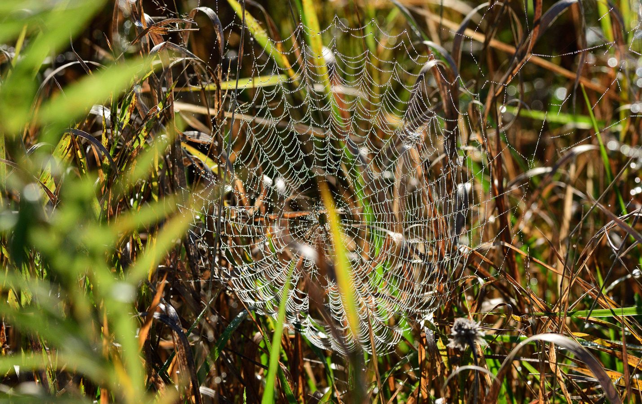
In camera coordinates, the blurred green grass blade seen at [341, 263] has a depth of 18 in.
